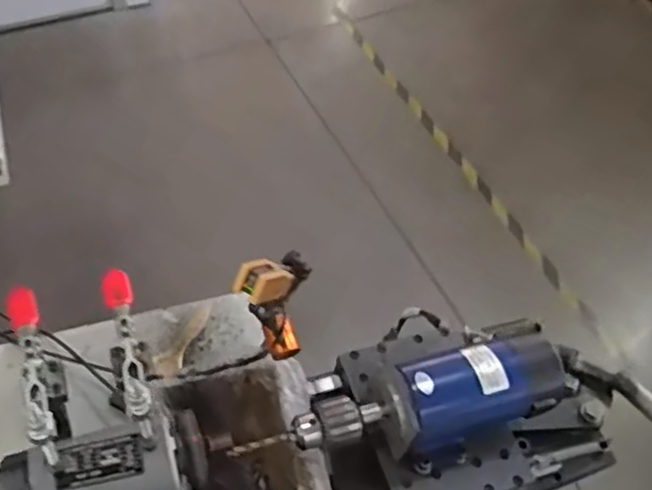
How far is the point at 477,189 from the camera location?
6.969 feet

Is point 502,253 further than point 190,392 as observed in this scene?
Yes

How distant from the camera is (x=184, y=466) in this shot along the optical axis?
0.630m

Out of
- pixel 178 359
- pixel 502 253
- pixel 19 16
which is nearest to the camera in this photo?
pixel 178 359

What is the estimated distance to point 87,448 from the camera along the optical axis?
59.6 cm

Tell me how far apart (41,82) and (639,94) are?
2.228 meters

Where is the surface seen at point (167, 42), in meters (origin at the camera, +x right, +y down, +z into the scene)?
(-0.583, -0.742, 2.474)

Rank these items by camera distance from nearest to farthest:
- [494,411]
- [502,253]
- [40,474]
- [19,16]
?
[40,474] → [494,411] → [502,253] → [19,16]

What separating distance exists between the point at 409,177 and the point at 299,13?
0.742m

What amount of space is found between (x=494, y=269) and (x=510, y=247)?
0.088 m

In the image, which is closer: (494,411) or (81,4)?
(494,411)

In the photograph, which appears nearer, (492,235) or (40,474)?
(40,474)

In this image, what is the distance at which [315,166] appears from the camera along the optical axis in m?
2.106

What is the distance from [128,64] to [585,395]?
2.124m

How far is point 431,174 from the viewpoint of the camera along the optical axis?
2.224 metres

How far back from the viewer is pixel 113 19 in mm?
2385

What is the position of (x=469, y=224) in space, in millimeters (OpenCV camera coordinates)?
(434, -63, 2131)

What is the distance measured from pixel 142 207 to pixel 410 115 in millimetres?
915

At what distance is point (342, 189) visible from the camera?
208.1 centimetres

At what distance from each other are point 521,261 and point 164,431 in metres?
1.591

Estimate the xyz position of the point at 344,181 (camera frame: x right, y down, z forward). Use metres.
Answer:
(0.055, -0.191, 2.074)

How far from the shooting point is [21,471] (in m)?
0.582

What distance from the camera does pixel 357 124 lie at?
7.854ft
